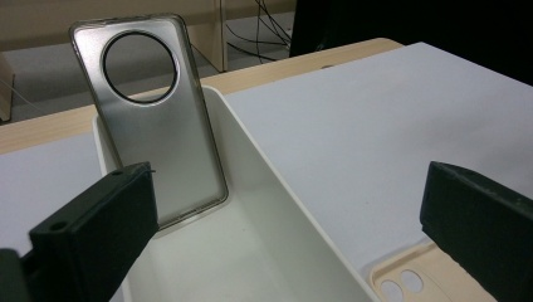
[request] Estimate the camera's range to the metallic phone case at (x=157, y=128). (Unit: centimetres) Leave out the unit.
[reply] 21.6
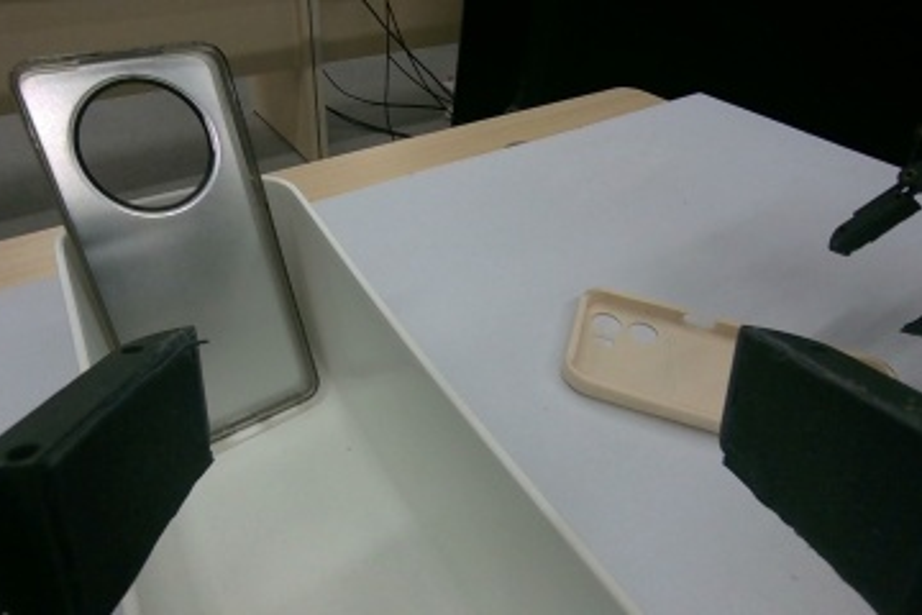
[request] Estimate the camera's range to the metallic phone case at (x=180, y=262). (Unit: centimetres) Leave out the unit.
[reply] 23.4
